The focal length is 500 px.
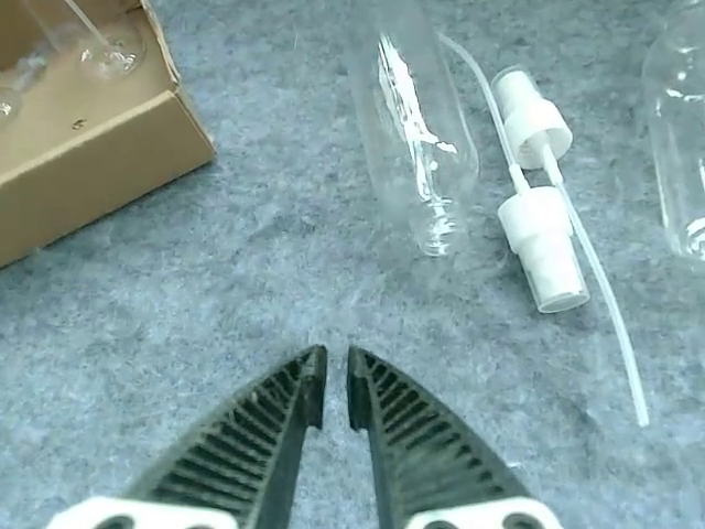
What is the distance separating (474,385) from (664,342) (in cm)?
6.4

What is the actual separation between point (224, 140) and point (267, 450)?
0.602 feet

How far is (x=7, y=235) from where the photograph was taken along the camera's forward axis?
21.4 centimetres

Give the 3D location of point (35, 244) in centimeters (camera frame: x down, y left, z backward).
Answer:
(-1.0, 14.9, -22.5)

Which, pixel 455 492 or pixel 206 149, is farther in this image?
pixel 206 149

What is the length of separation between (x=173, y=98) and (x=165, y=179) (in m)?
0.042

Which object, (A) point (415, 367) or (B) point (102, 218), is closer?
(A) point (415, 367)

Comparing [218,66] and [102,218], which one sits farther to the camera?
[218,66]

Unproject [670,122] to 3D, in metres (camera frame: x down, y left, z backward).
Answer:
(-0.058, -0.125, -0.203)

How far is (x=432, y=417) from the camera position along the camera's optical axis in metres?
0.100

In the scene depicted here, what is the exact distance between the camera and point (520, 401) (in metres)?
0.165

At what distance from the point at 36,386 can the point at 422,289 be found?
0.158 m

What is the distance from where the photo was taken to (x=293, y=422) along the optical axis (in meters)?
0.104

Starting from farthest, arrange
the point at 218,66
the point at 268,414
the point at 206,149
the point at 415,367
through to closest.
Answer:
1. the point at 218,66
2. the point at 206,149
3. the point at 415,367
4. the point at 268,414

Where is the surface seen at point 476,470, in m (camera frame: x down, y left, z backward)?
(0.035, -0.019, -0.086)

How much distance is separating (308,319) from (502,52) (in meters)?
0.156

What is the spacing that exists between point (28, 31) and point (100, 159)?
0.151m

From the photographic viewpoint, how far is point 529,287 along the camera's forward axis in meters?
0.182

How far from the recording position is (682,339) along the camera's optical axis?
165 millimetres

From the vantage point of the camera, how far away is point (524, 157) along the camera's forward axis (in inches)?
8.03

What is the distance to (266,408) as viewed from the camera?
10.6 cm

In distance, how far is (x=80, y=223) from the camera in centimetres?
22.6

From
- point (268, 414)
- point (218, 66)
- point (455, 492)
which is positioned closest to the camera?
point (455, 492)
